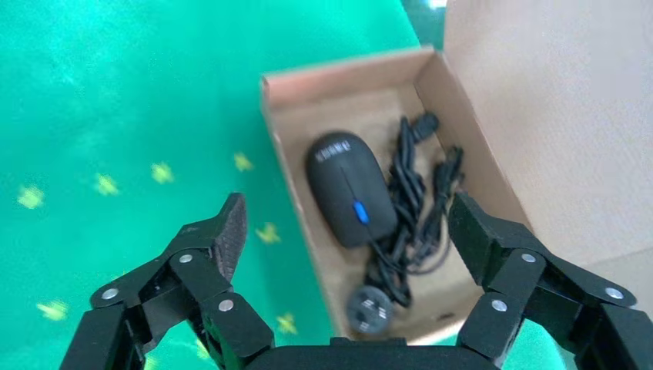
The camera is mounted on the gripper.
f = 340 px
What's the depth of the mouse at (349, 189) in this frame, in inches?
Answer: 11.7 inches from the camera.
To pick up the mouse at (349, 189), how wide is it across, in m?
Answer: Roughly 0.066 metres.
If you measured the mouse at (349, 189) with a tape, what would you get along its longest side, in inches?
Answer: I make the mouse at (349, 189) about 4.2 inches.
